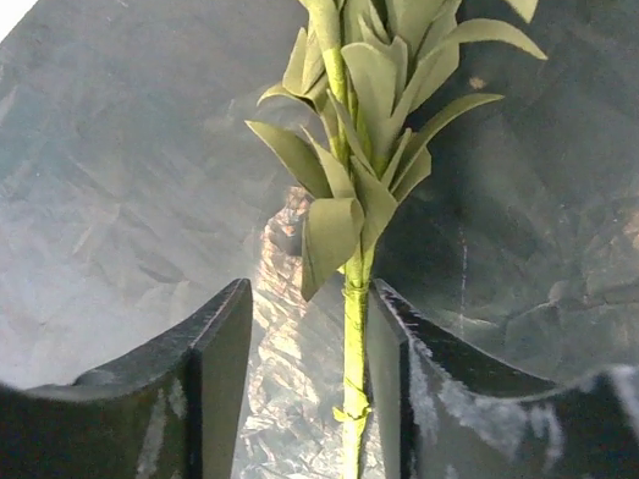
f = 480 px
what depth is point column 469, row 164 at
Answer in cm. The camera is separated from point column 469, row 164 by 12.8 cm.
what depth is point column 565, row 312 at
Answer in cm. The camera is separated from point column 565, row 312 by 12.7 cm.
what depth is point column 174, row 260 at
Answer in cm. The camera is separated from point column 174, row 260 by 19.1 cm.
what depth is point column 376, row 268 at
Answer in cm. The camera is separated from point column 376, row 268 by 14.9 cm.
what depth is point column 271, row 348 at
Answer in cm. The camera is separated from point column 271, row 348 by 17.9 cm.
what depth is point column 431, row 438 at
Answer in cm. The camera is separated from point column 431, row 438 by 6.2 cm.
